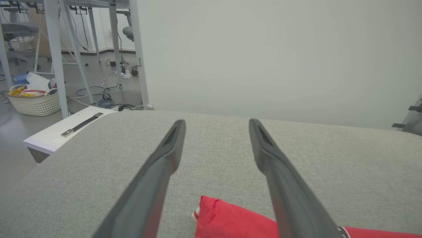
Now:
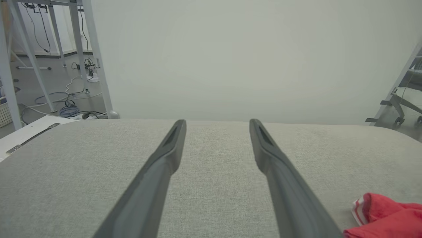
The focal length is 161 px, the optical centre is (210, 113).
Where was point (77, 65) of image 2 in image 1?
[111, 62]
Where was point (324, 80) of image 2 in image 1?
[350, 83]
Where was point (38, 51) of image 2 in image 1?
[77, 48]
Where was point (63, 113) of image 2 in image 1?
[100, 104]
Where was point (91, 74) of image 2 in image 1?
[123, 71]
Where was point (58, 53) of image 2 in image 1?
[94, 50]
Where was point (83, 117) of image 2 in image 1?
[119, 109]
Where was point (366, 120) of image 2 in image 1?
[393, 125]
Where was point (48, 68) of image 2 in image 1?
[86, 64]
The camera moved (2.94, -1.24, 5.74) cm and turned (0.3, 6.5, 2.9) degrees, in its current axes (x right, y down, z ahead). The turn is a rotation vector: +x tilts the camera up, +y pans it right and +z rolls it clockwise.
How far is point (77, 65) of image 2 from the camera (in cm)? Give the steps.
In image 1: (111, 62)
Lens distortion: small
Without the rotation = (111, 62) rotated by (-0.3, -6.5, -2.9) degrees = (81, 65)
Shift in x = 81 - 77 = 4 px, too small to triangulate
Depth by eye: about 202.3 cm
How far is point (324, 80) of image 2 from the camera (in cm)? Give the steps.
In image 1: (350, 83)
Lens distortion: too large to triangulate
Depth by eye: about 62.5 cm
